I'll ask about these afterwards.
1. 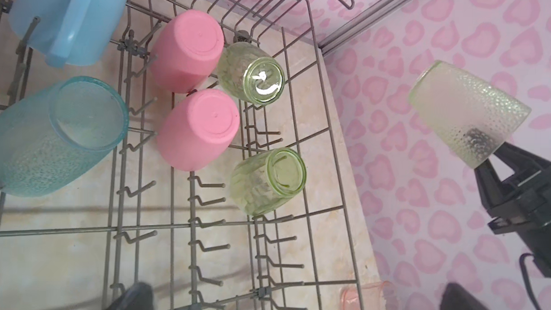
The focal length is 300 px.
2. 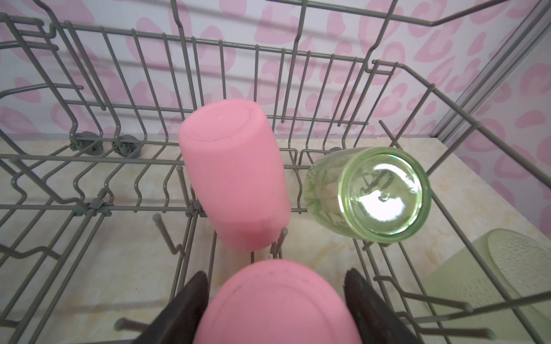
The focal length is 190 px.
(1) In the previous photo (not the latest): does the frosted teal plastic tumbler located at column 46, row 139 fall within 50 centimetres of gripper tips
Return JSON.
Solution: {"answer": true}
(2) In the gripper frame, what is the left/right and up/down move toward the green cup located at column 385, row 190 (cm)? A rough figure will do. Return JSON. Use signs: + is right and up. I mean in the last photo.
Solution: {"right_cm": 8, "up_cm": 2}
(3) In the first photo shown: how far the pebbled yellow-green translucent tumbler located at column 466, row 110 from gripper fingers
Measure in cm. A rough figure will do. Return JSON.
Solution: {"answer_cm": 29}
